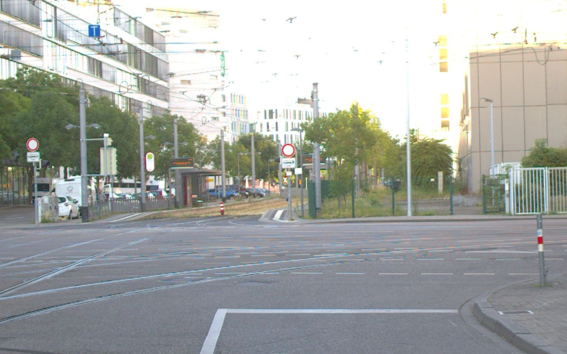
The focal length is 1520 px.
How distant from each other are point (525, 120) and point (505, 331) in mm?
64509

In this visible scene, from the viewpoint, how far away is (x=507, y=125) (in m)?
79.6

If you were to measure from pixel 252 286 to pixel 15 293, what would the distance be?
137 inches

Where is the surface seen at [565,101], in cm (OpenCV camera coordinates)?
(1473, -394, 7927)

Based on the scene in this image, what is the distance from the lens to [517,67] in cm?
7958

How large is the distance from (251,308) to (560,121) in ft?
204

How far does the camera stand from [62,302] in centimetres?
2006

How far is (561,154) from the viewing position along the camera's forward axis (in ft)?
220

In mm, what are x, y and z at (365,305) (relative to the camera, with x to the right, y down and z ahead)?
(1055, 1629, 19360)

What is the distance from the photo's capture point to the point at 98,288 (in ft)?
75.9

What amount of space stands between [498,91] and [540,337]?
2591 inches

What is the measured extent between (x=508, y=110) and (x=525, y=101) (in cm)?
105

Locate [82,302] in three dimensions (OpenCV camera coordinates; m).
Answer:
(-2.65, 1.65, 20.06)

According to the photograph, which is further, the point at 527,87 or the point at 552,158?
the point at 527,87

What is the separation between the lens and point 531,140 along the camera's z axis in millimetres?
79387

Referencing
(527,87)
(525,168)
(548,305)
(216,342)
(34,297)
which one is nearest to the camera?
(216,342)

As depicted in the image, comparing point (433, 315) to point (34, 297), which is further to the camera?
point (34, 297)

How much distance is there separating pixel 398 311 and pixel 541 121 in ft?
204

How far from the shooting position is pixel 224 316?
1785 centimetres

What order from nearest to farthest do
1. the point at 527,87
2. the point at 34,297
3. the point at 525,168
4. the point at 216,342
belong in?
the point at 216,342
the point at 34,297
the point at 525,168
the point at 527,87

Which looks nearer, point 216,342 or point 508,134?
point 216,342

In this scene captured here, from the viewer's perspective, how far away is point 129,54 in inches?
1759

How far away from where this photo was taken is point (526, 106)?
79.5 metres
